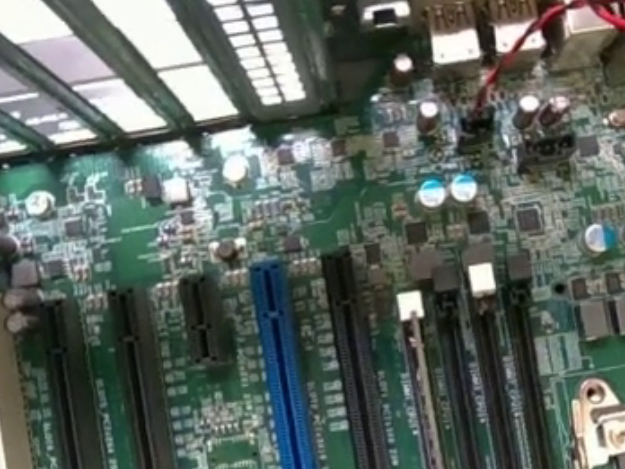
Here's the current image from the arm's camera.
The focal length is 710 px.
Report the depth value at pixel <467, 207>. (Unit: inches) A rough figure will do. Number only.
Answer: 8
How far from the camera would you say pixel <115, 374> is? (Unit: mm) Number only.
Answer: 211
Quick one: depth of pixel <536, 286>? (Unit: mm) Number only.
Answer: 203
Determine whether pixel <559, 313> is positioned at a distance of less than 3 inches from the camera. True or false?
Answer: false
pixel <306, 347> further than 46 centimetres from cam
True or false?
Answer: false
